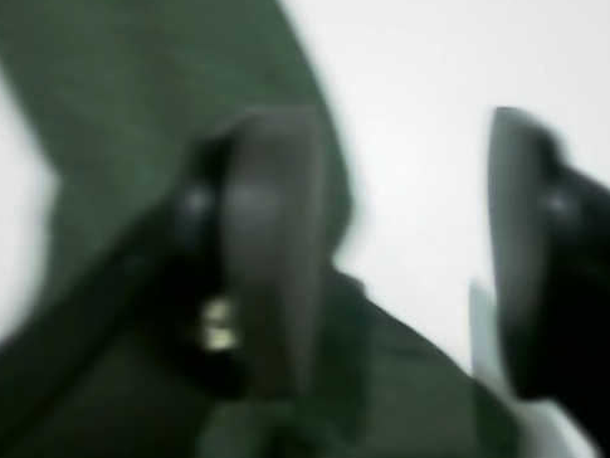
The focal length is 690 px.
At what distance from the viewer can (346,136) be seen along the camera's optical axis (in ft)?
0.767

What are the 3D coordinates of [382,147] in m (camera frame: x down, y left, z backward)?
(-0.028, -0.027, -0.233)

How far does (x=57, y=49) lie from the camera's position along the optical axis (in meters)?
0.241

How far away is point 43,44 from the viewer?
0.795ft

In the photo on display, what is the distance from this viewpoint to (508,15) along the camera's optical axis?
0.773ft

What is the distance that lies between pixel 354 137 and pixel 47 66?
3.99 inches

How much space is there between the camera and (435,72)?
236 millimetres

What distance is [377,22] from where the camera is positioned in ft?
0.790

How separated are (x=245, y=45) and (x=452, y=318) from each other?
114 millimetres

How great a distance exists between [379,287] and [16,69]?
138 millimetres

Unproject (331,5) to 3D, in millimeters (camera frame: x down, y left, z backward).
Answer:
(-79, -10, -242)

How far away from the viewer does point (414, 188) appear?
9.04 inches

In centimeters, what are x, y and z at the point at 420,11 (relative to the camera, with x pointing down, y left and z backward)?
(-7.8, -4.1, -24.0)

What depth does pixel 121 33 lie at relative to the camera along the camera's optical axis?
23.7cm

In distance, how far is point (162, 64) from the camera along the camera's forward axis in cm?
23.1
